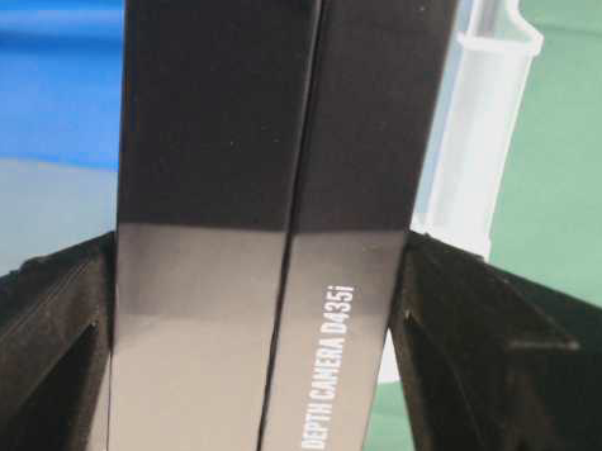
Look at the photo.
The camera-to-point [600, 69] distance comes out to 437 millimeters.
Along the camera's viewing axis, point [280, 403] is 157 millimeters out.
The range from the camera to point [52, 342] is 115 millimeters.
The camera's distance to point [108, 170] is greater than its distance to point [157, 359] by 289 millimeters.
